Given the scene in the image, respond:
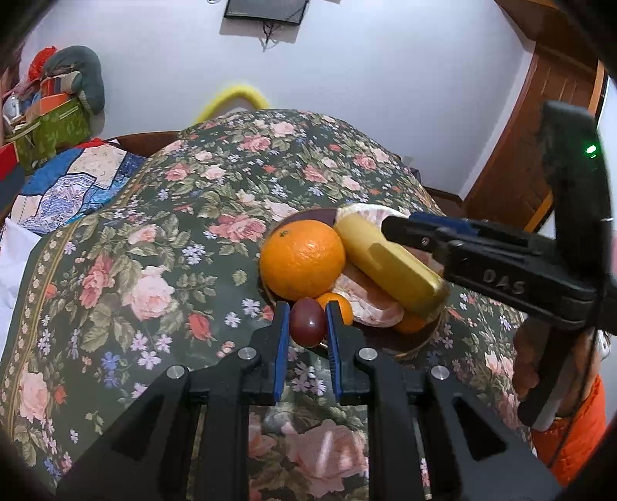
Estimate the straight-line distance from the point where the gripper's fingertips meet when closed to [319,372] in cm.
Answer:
6.6

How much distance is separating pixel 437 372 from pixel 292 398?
11.3 cm

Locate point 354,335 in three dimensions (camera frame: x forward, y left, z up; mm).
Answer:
(91, -18, -35)

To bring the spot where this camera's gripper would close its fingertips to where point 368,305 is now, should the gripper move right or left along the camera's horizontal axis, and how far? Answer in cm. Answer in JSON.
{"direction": "right", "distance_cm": 4.6}

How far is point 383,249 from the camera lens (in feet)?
0.574

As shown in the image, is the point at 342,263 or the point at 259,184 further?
the point at 259,184

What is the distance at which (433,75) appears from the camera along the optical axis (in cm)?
112.4

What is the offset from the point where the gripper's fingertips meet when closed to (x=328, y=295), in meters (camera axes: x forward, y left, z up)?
(0.041, -0.014, 0.000)

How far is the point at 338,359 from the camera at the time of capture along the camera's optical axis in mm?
78

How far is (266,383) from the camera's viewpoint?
0.225ft

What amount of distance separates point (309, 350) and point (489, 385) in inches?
7.99

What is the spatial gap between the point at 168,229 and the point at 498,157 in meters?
2.386

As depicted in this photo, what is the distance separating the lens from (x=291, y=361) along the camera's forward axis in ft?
0.534

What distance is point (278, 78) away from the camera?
106.6 centimetres

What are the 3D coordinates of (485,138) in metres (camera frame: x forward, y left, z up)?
(1.564, -1.631, 1.017)

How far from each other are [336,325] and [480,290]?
6.5 centimetres

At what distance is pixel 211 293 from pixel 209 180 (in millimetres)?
239

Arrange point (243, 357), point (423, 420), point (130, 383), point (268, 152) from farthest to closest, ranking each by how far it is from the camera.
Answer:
point (268, 152), point (130, 383), point (243, 357), point (423, 420)

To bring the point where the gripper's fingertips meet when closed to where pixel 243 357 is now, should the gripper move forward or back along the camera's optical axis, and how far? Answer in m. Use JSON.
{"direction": "back", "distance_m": 0.055}

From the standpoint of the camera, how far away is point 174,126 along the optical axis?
1.103 metres

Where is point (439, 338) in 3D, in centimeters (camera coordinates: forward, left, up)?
(20.3, -13.3, -9.2)

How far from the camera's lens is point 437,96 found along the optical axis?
4.110ft

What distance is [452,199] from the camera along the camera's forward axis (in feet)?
6.783

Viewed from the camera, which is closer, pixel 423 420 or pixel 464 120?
pixel 423 420

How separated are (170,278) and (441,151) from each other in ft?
6.831

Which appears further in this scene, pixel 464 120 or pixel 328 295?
pixel 464 120

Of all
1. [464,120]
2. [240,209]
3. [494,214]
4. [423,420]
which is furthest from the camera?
[494,214]
